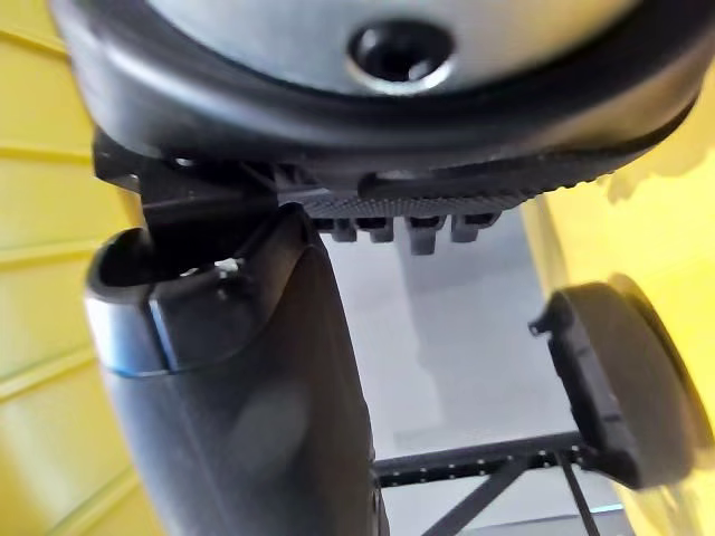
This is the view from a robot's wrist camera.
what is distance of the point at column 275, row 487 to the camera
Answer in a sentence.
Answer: The distance between the camera and the point at column 275, row 487 comes out to 6 cm.
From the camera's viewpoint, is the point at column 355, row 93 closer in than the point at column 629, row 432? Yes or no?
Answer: Yes
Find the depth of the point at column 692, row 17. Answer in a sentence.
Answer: From the viewpoint of this photo, the point at column 692, row 17 is 4 cm away.
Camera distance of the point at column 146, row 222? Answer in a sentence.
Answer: Looking through the camera, the point at column 146, row 222 is about 7 cm away.
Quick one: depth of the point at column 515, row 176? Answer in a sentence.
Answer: In this image, the depth of the point at column 515, row 176 is roughly 7 cm.
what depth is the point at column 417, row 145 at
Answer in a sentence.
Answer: From the viewpoint of this photo, the point at column 417, row 145 is 6 cm away.
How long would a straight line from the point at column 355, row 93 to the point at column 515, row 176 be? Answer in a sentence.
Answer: The point at column 515, row 176 lies at a distance from the point at column 355, row 93 of about 4 cm.
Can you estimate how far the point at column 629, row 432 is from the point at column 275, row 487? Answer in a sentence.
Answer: Taking depth into account, the point at column 275, row 487 and the point at column 629, row 432 are 20 cm apart.
